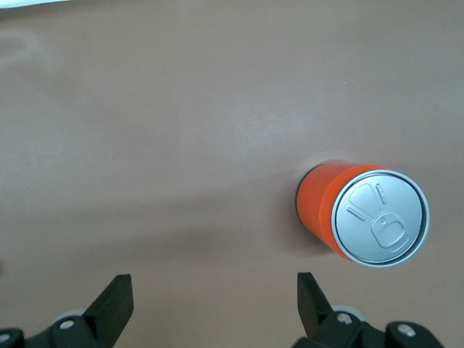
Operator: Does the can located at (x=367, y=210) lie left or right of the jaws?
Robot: Right!
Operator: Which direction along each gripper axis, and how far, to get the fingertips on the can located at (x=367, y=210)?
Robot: Right: 0.235 m, down: 0.033 m, forward: 0.293 m
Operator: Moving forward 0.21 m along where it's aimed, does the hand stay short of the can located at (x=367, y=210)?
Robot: Yes
